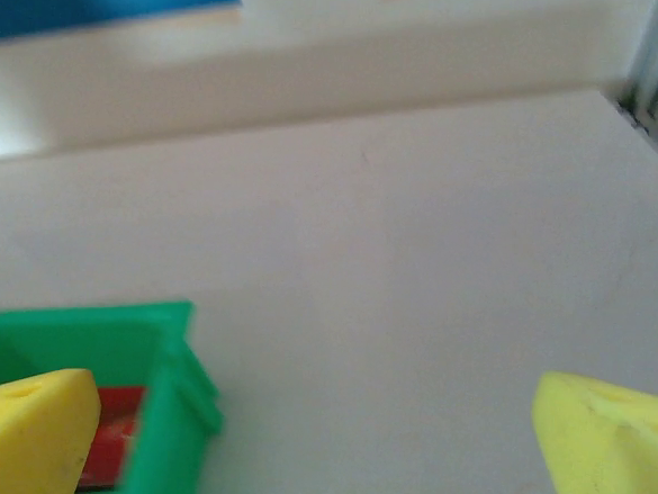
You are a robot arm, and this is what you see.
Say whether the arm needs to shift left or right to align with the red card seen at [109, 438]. The red card seen at [109, 438] lies to the gripper's left.
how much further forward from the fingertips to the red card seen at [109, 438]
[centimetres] Looking down the gripper's axis, the fingertips are behind the red card seen at [109, 438] by 9.5 cm.
